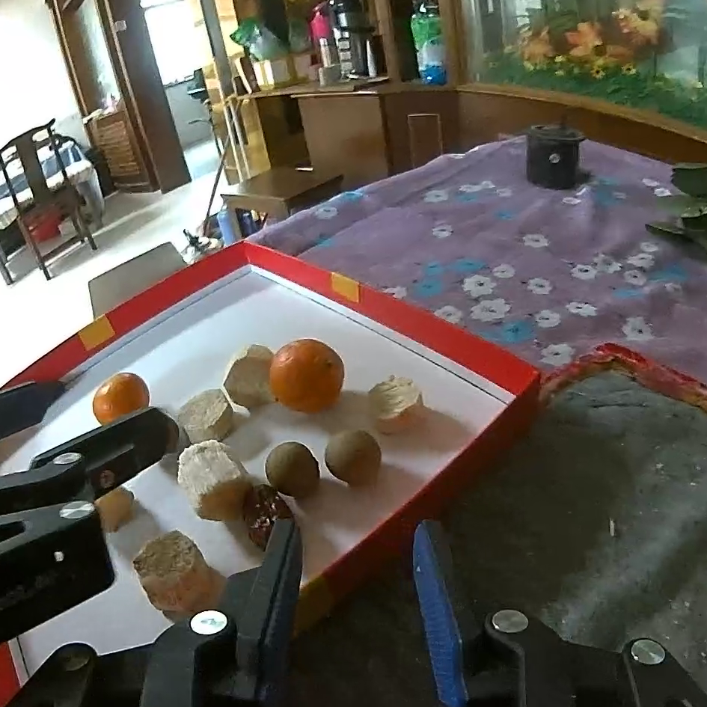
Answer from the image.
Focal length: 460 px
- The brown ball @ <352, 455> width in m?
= 0.022
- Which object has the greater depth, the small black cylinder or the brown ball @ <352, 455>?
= small black cylinder
